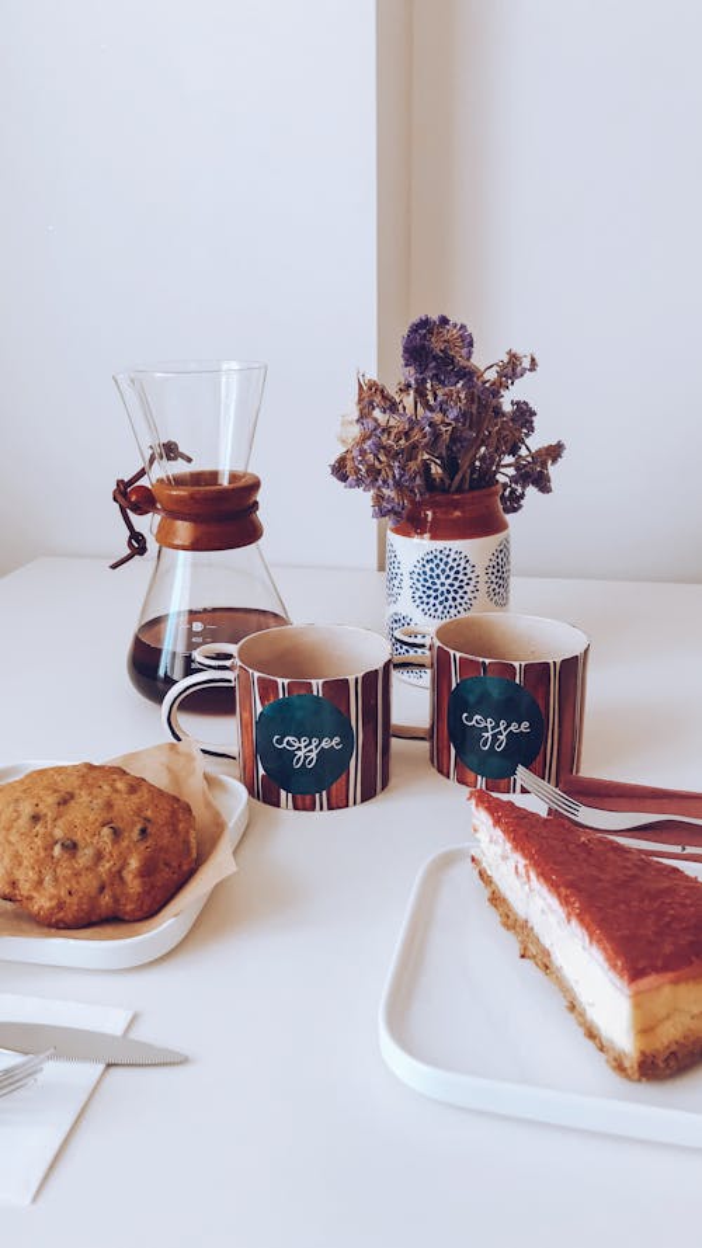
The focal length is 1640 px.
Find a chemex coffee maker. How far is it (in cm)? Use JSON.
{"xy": [194, 518], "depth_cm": 92.8}
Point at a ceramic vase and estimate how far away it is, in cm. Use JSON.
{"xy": [445, 565], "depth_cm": 97.4}
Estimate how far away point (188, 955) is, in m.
0.743
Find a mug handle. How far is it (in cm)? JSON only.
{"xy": [201, 681], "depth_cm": 87.7}
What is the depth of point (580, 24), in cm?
125.1
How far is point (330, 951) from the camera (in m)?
0.744
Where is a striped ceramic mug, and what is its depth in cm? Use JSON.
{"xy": [302, 712], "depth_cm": 81.7}
